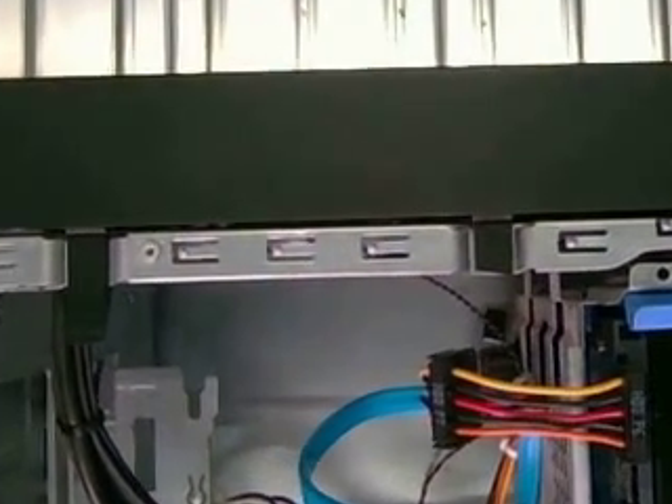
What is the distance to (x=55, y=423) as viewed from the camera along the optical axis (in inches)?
9.96

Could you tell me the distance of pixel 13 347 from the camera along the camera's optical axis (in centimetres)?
23.0

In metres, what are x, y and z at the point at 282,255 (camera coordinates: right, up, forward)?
(-0.012, -0.001, 0.197)

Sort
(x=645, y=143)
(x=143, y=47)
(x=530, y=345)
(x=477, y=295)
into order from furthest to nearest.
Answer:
(x=143, y=47) → (x=477, y=295) → (x=530, y=345) → (x=645, y=143)

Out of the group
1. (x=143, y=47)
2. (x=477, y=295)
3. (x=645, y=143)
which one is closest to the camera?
(x=645, y=143)

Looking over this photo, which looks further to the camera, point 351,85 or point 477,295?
point 477,295

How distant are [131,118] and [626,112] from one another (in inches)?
4.53

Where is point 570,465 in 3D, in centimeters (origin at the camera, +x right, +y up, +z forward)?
(6.2, -5.6, 21.5)

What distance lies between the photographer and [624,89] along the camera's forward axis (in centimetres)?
18.7

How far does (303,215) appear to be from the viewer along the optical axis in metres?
0.19

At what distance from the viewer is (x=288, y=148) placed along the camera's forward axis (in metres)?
0.19

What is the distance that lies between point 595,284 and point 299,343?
175 millimetres

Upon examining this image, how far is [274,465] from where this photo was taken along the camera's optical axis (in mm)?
367

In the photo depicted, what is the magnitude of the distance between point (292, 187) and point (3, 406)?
0.337 feet

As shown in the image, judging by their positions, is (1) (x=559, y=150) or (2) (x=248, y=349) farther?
(2) (x=248, y=349)

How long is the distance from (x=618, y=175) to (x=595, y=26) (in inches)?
8.04

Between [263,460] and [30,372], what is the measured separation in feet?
0.49

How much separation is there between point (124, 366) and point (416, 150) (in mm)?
168

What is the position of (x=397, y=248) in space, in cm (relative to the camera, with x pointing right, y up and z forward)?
(1.5, 0.1, 19.5)

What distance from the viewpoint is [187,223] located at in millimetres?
196

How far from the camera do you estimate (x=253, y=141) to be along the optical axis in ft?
0.64

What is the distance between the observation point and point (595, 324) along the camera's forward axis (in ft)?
0.70

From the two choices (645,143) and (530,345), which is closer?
(645,143)
